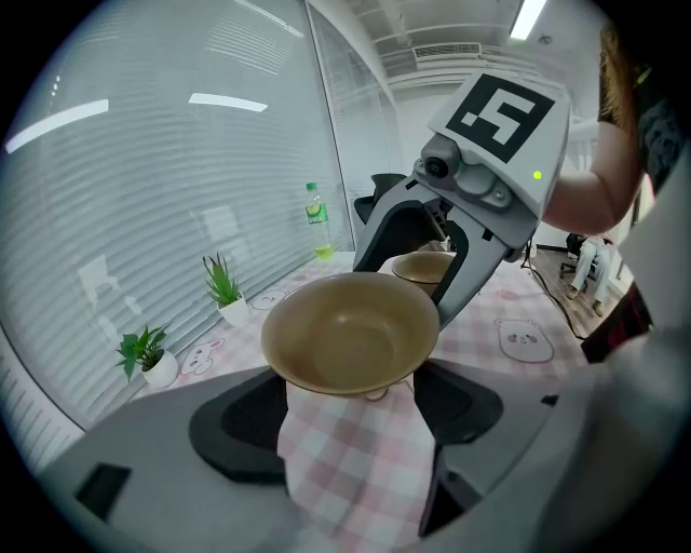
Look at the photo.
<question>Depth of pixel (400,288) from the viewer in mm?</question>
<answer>roughly 136 millimetres</answer>
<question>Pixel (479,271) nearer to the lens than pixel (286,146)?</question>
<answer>yes</answer>
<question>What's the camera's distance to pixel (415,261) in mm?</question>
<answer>roughly 296 millimetres</answer>
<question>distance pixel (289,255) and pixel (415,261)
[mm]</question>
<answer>roughly 391 millimetres</answer>
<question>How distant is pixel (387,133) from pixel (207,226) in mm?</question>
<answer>roughly 2024 millimetres</answer>
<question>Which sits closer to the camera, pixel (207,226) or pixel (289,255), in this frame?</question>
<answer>pixel (207,226)</answer>
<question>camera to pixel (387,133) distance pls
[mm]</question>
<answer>roughly 1437 millimetres</answer>
